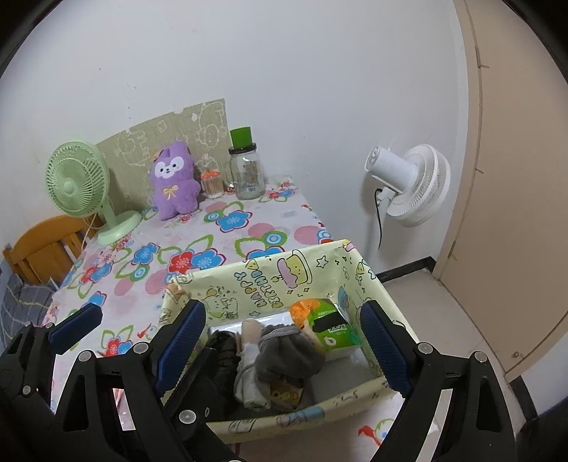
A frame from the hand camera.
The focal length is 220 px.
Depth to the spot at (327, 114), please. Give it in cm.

Maybe 60.4 centimeters.

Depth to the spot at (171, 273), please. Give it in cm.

Maybe 36.1 centimeters.

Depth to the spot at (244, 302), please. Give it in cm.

Maybe 23.2 centimeters.

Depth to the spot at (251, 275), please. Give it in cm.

Maybe 21.8 centimeters.

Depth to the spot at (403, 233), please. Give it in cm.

Maybe 97.7 centimeters.

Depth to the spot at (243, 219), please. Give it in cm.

Maybe 48.7 centimeters.

